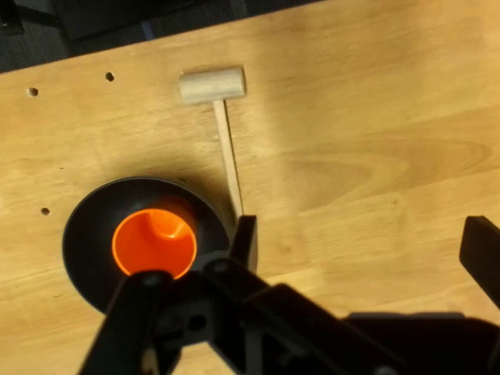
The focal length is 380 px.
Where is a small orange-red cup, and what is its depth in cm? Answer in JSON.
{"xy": [153, 244], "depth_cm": 43.6}
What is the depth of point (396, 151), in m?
0.45
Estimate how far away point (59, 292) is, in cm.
47.8
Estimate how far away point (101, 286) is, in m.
0.45
